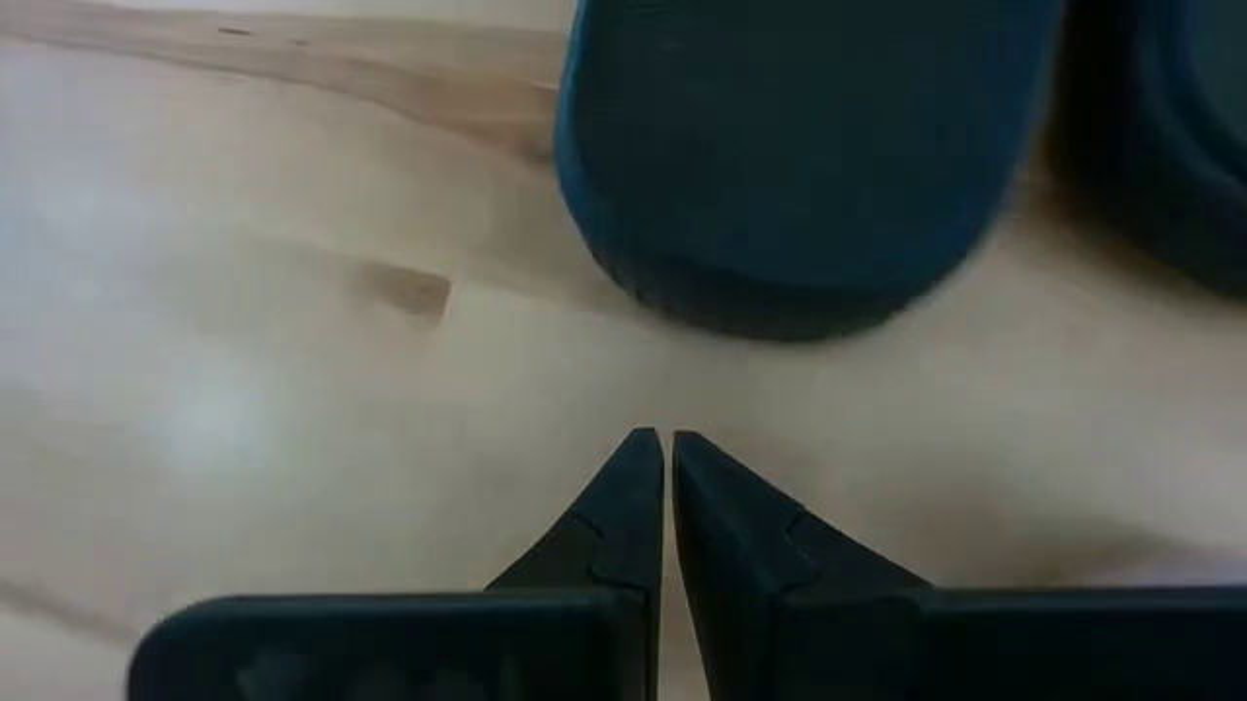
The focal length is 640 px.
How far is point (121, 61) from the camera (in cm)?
14.5
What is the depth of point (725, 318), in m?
0.117
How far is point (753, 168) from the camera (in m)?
0.099
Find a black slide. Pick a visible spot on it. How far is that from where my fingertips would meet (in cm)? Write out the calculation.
Where the fingertips would meet: pixel (684, 458), depth ≈ 10.9 cm
Black slide: pixel (790, 139), depth ≈ 9.9 cm
Ahead = object depth - fingertip depth = 9.9 - 10.9 = -1.0 cm
Right of the fingertips ≈ 1.6 cm
Down from the fingertips ≈ -5.2 cm
Distance = sqrt(ahead^2 + right^2 + down^2) = sqrt((-1.0)^2 + 1.6^2 + (-5.2)^2) = 5.5 cm
